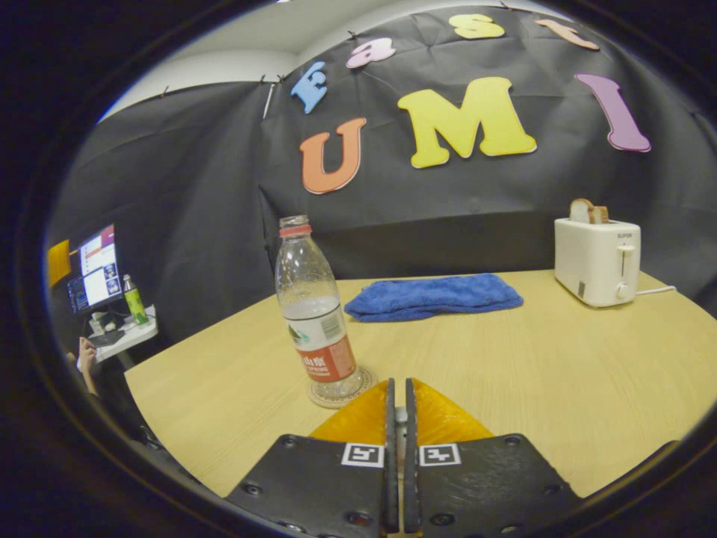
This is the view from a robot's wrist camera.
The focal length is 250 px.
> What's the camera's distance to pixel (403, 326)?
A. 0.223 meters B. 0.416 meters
B
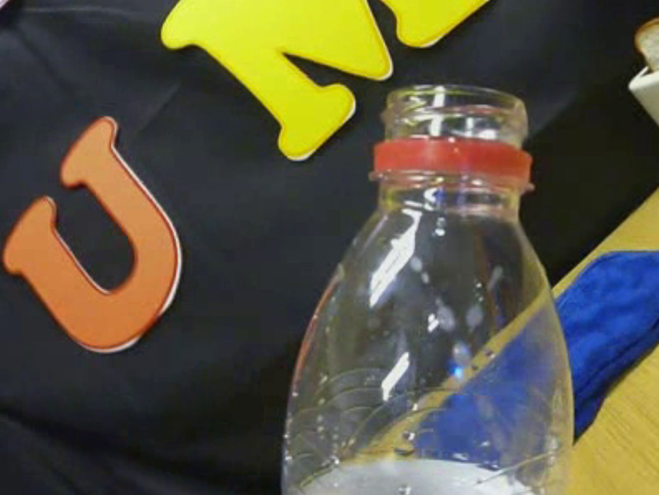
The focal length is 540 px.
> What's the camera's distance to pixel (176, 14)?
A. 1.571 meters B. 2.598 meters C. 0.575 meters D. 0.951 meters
C
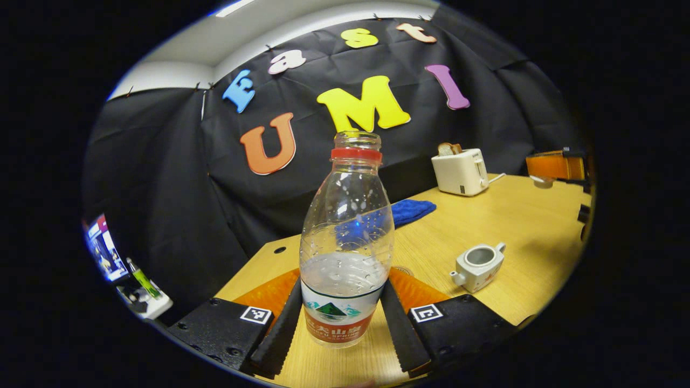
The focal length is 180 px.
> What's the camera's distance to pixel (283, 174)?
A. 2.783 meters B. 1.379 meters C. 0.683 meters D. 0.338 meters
C
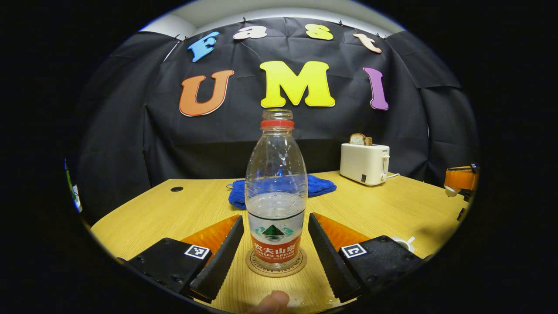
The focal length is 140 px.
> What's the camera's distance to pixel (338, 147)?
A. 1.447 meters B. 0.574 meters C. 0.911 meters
B
